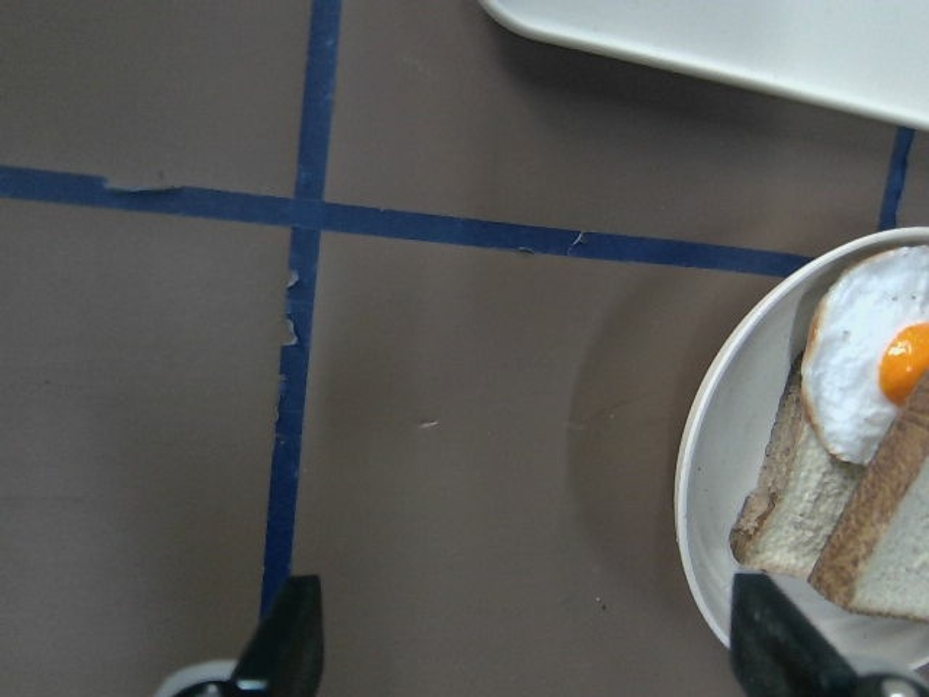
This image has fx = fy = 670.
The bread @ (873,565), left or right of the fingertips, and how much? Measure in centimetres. 14 right
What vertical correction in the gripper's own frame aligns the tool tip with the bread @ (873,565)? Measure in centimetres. 3 down
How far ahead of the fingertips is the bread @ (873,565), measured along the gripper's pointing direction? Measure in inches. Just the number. 3
